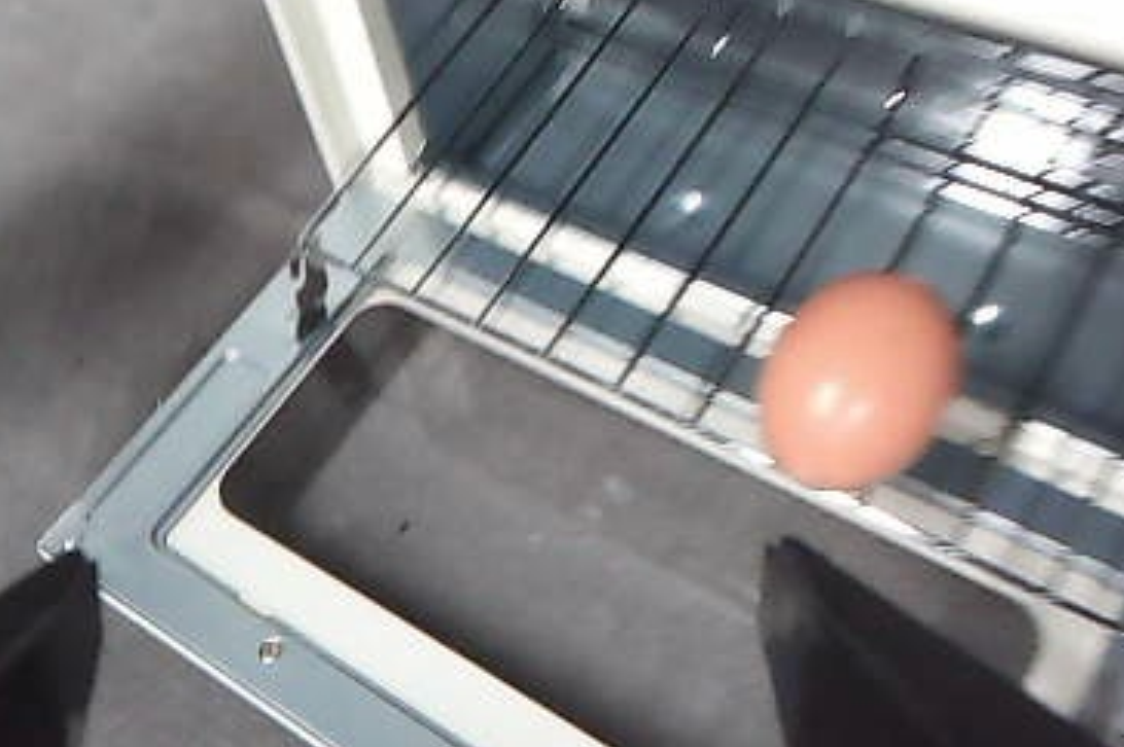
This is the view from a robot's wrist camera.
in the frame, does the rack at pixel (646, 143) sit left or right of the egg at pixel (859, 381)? left
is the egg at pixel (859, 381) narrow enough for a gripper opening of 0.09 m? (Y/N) Y
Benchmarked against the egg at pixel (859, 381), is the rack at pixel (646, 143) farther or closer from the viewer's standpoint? farther
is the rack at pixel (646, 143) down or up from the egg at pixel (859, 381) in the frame up
